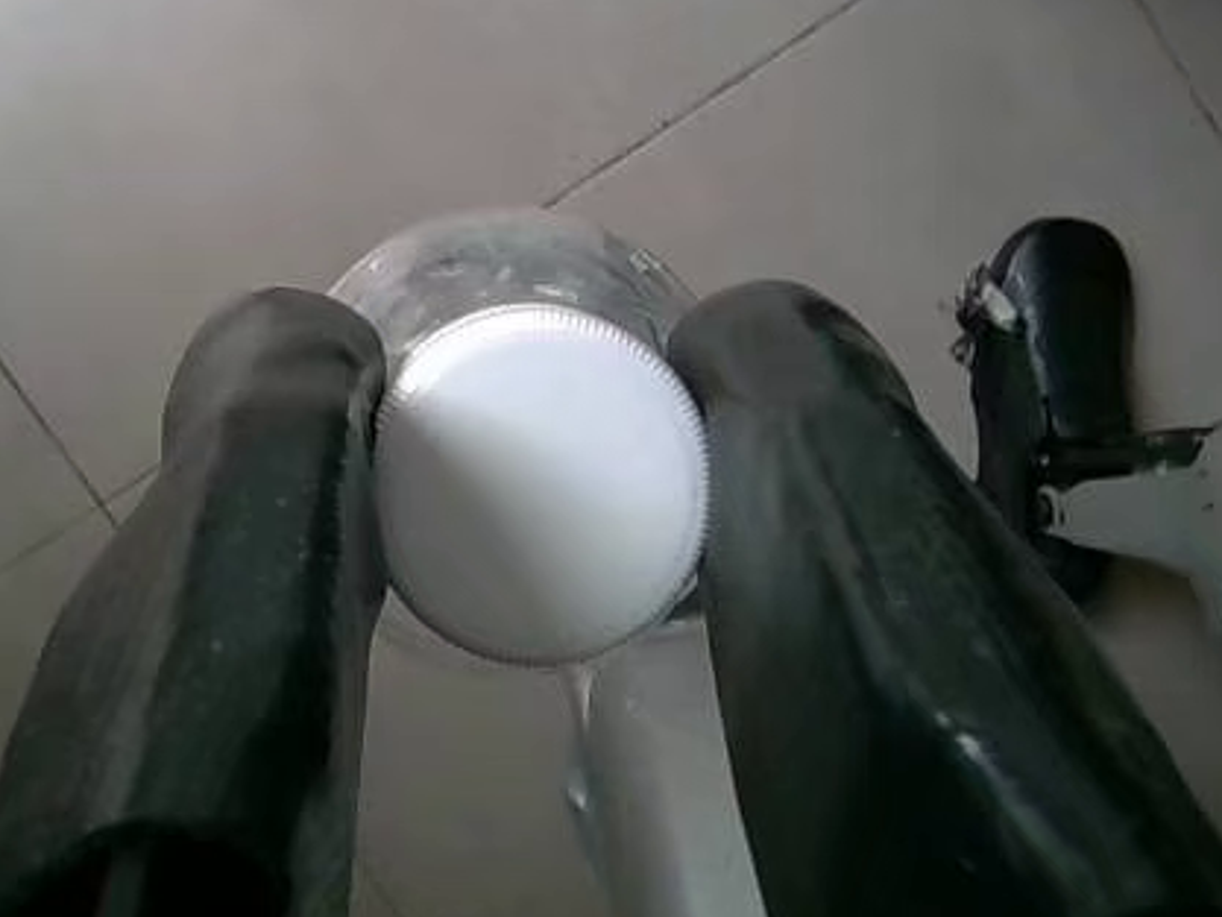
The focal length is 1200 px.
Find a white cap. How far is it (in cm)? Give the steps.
Location: (540, 449)
Endpoints: (540, 306), (540, 663)
Size in pixels = 663 - 306 = 357 px
Physical size ≈ 2.8 cm
Distance from the camera = focal length · physical size / size in pixels = 1200 · 2.8 / 357 = 9.4 cm
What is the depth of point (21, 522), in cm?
64.4
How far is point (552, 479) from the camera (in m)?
0.09
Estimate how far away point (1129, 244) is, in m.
0.61
